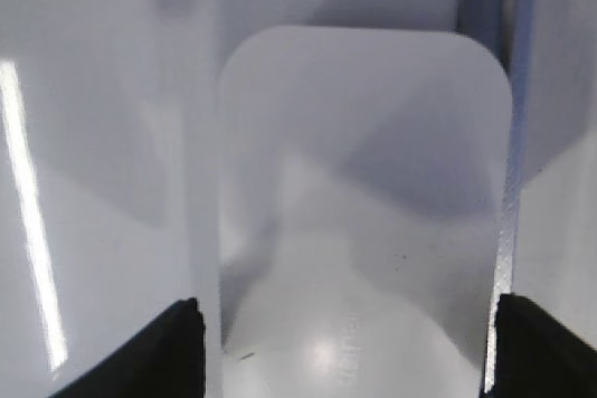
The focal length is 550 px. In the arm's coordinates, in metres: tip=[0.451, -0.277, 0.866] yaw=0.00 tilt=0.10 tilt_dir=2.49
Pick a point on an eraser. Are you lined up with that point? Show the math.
Eraser: at (360, 192)
Spot straight below the gripper: (349, 303)
Error right in the picture ≈ 0.002 m
Error up in the picture ≈ 0.028 m
Picture right, in the arm's axes = (cos(yaw), sin(yaw)) = (cos(0.00), sin(0.00)) = (1.000, 0.000)
Picture up, in the arm's axes = (-sin(yaw), cos(yaw)) = (0.000, 1.000)
Move = error right · picture right + error up · picture up = 0.002 · (1.000, 0.000) + 0.028 · (0.000, 1.000) = (0.002, 0.028) m
Goal = tip + move = (0.451, -0.277) + (0.002, 0.028) = (0.453, -0.249) m
Distance to move = √(0.002² + 0.028²) = 0.028 m
Lined up (within 0.02 m)? 0.028 ≥ 0.02, so no
